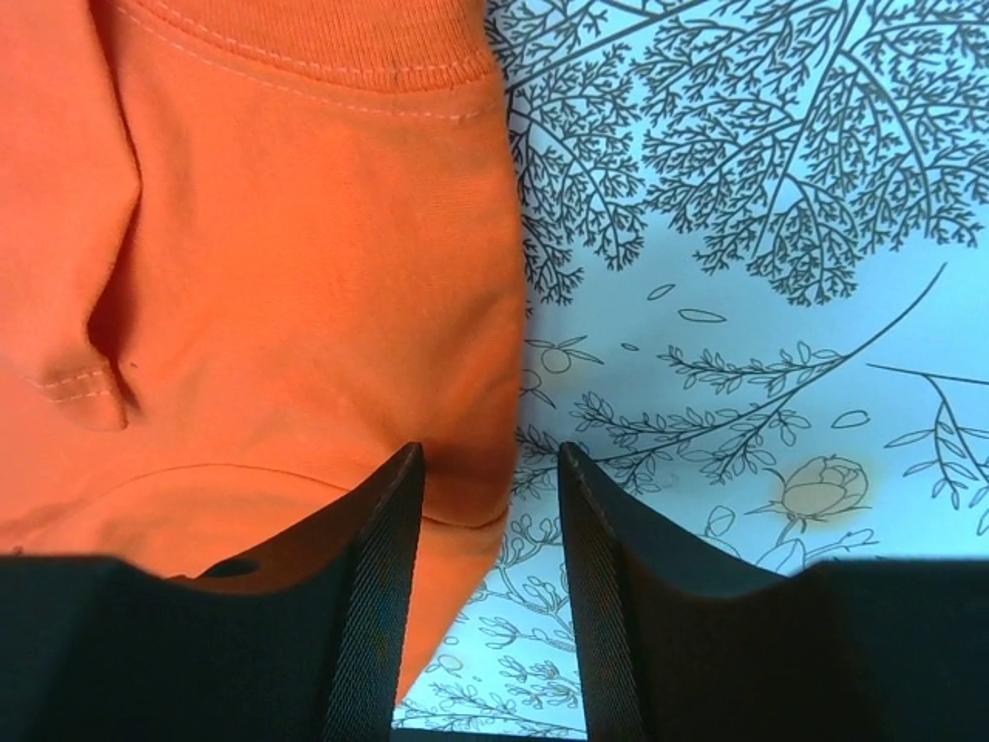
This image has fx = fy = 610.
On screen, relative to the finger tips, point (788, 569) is lower.
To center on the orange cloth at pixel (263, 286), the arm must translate left.
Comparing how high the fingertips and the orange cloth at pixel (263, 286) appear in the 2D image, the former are lower.
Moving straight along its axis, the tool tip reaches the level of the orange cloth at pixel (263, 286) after 2.4 centimeters.
